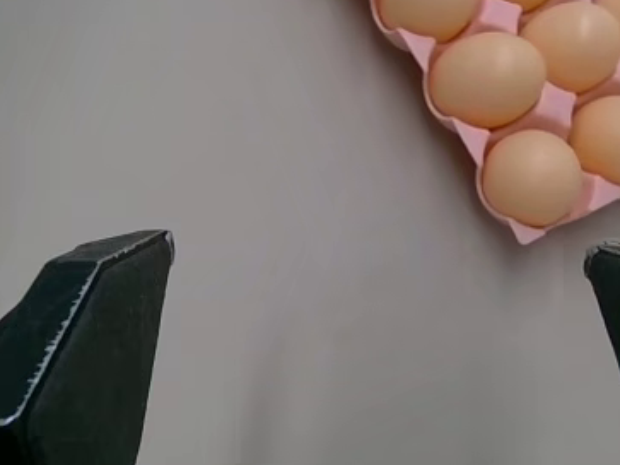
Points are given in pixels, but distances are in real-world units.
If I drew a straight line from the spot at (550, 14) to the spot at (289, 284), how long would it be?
~0.161 metres
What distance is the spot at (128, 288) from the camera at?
0.083 metres or so.
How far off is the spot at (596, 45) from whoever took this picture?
Roughly 0.276 metres.
